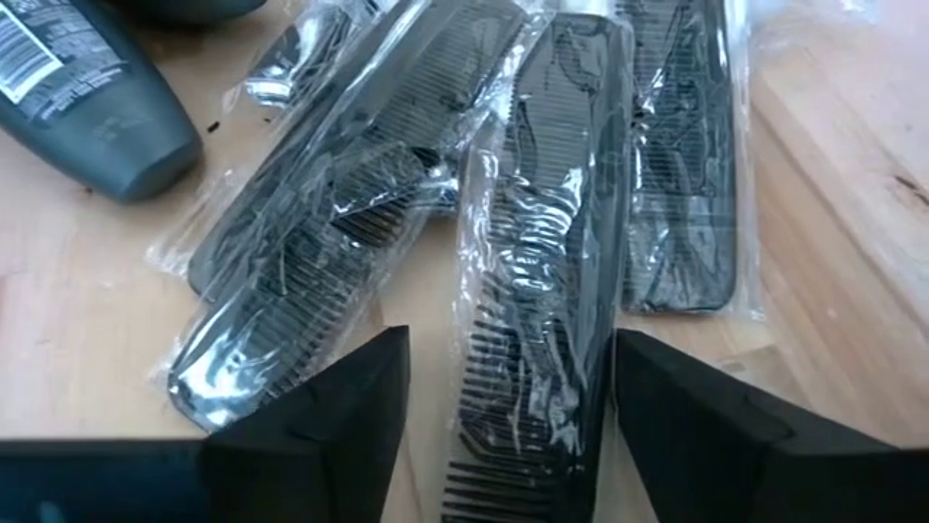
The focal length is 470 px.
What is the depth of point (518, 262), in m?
0.10
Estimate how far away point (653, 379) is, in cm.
8.4
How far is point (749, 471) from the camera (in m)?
0.06
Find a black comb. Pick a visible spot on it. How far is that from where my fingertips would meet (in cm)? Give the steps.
Where the fingertips would meet: pixel (509, 344), depth ≈ 10.9 cm
Black comb: pixel (524, 464), depth ≈ 9.1 cm
Ahead = object depth - fingertip depth = 9.1 - 10.9 = -1.8 cm
Right of the fingertips ≈ 0.1 cm
Down from the fingertips ≈ 2.0 cm
Distance = sqrt(ahead^2 + right^2 + down^2) = sqrt((-1.8)^2 + 0.1^2 + 2.0^2) = 2.7 cm
